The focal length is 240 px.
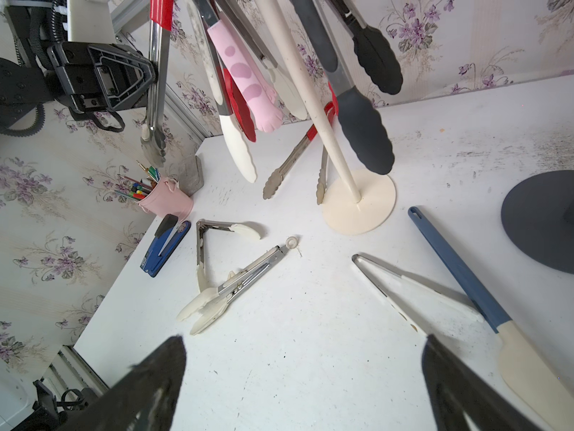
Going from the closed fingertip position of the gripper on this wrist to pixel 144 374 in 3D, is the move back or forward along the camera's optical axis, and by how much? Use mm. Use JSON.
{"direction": "back", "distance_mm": 18}

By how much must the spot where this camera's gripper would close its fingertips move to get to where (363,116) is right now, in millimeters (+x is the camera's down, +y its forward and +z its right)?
(-128, 107, 60)

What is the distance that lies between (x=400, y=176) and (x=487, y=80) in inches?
10.81

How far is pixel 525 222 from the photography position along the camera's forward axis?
0.303 meters

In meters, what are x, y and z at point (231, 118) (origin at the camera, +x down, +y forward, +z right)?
(-0.100, 0.270, -0.060)

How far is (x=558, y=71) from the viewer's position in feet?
1.352

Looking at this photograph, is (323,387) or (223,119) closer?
(223,119)

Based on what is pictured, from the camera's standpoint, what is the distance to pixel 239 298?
1.545 feet

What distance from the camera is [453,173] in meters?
0.388

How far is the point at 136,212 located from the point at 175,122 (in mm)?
323

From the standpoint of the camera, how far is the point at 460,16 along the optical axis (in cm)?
41.9

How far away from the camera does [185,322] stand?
1.664 ft

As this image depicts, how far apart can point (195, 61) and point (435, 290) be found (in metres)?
0.793

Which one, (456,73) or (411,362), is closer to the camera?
(411,362)

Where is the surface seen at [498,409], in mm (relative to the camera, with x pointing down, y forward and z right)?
(46, 59, 54)

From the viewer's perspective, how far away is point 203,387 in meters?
0.413

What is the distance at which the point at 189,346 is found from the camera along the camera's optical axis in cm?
47.2

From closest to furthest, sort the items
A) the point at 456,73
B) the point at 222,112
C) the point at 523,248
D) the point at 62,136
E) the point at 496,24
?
the point at 222,112
the point at 523,248
the point at 496,24
the point at 456,73
the point at 62,136

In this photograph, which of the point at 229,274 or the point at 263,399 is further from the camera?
the point at 229,274

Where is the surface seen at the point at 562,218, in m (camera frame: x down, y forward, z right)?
(0.003, 0.286, 0.347)

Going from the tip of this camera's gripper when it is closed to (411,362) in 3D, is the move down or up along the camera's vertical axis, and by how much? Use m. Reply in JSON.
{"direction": "down", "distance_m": 0.120}

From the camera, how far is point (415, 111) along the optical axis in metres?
0.494

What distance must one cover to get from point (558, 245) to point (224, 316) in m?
0.507

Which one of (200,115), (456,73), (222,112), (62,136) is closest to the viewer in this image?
(222,112)

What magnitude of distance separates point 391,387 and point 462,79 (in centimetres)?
55.7

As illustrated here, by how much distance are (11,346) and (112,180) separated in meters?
0.434

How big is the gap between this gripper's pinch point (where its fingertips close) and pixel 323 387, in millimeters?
289
